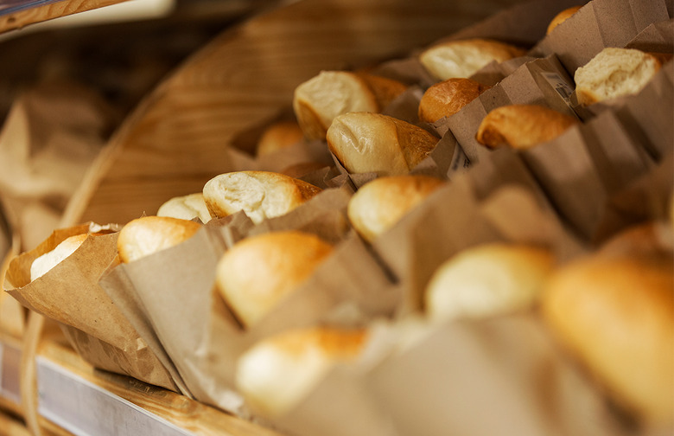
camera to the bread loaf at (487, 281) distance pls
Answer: approximately 61.7 centimeters
